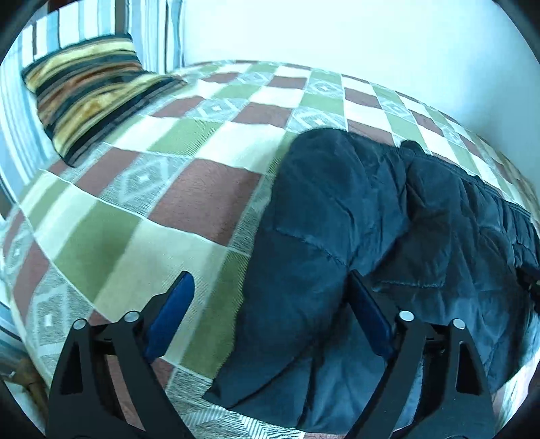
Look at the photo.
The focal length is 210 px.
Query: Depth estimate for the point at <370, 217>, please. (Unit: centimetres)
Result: 14.9
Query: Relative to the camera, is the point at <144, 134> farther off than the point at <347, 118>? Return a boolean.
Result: False
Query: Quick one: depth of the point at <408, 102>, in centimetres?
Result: 47.5
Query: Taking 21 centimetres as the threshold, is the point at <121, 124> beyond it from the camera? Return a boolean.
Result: True
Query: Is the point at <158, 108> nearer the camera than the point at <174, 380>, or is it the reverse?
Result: point at <174, 380>
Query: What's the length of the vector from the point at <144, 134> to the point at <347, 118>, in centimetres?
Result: 37.4
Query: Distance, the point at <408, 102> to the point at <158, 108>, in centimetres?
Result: 70.0
